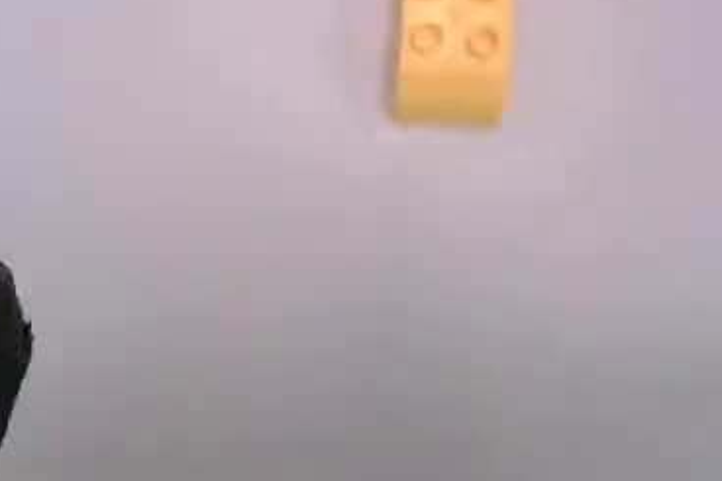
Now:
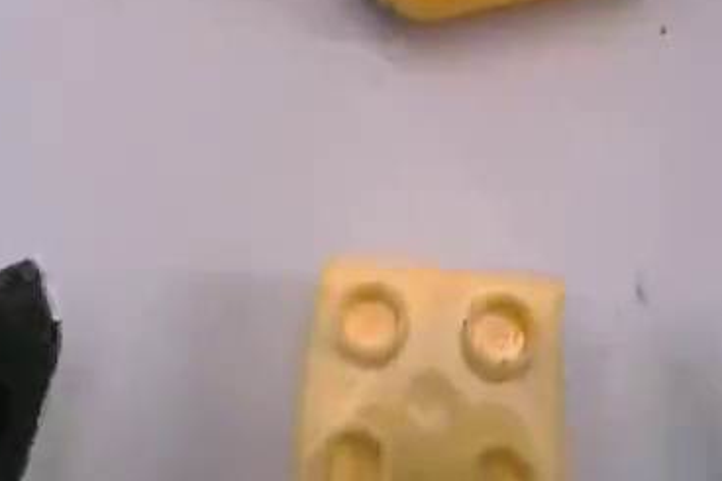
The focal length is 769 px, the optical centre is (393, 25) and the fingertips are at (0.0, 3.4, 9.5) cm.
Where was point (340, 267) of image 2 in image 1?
out of view
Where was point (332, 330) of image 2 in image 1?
out of view
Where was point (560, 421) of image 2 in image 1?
[512, 19]
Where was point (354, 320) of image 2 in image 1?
out of view
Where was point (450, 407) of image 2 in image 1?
[464, 13]
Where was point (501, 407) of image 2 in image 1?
[486, 13]
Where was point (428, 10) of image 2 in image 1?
out of view
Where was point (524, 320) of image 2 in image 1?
out of view
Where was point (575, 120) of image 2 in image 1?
out of view
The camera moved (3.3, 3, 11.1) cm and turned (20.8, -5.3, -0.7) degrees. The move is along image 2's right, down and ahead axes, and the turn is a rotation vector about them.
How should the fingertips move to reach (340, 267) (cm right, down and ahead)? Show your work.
In image 1: out of view, so can't triangulate
Estimated depth ≈ 10.0 cm
Right of the camera = (x − centre x) × depth / focal length = (340 − 393) × 10.0 / 769 = -0.7 cm
Down from the camera = (y − centre y) × depth / focal length = (267 − 25) × 10.0 / 769 = 3.1 cm
Offset = (right, down, depth) − fingertips = (-0.7, 3.1, 10.0) − (0.0, 3.4, 9.5) = (-0.7, -0.3, 0.5) cm
If I closed now, would that point be between the fingertips? maybe
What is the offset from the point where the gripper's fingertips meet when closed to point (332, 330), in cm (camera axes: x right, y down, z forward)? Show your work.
In image 1: out of view, so can't triangulate
Estimated depth ≈ 9.5 cm
Right of the camera = (x − centre x) × depth / focal length = (332 − 393) × 9.5 / 769 = -0.8 cm
Down from the camera = (y − centre y) × depth / focal length = (330 − 25) × 9.5 / 769 = 3.8 cm
Offset = (right, down, depth) − fingertips = (-0.8, 3.8, 9.5) − (0.0, 3.4, 9.5) = (-0.8, 0.4, 0.0) cm
If I closed now, would that point be between the fingertips? yes
